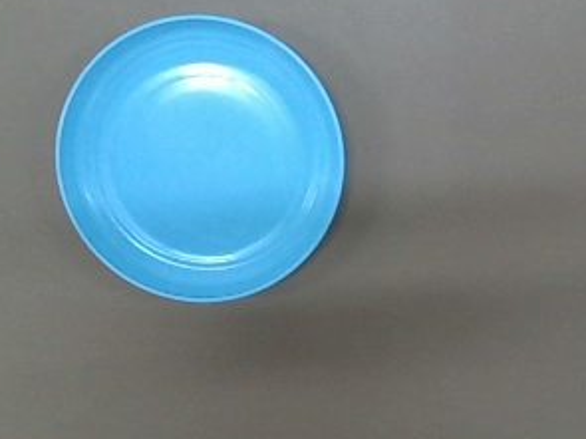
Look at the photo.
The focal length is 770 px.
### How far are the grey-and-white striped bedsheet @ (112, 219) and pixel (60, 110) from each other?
can't see any grey-and-white striped bedsheet

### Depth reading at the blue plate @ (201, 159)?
roughly 54.5cm

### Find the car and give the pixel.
not in this picture

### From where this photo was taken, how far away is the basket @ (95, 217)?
can't see any basket

